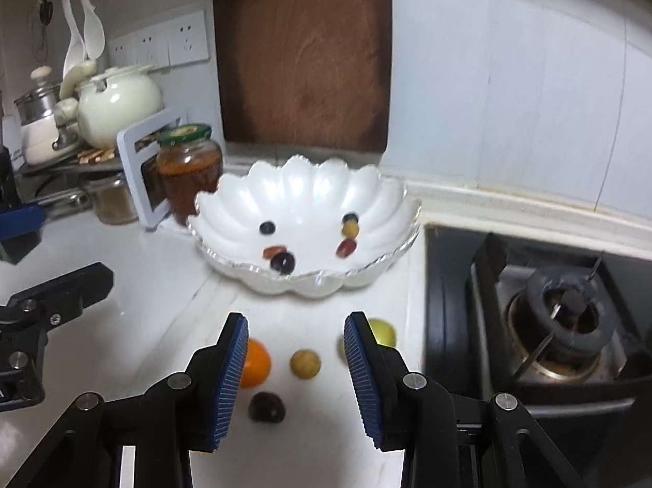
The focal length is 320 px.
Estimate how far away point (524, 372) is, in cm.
17.9
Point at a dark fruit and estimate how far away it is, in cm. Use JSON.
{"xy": [266, 407], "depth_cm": 21.9}
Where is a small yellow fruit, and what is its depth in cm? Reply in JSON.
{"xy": [305, 363], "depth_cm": 25.2}
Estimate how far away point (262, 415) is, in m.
0.217
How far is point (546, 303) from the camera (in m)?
0.242
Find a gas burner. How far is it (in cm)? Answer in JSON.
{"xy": [560, 318], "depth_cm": 22.7}
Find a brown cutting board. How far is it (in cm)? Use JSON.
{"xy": [306, 29], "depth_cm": 37.9}
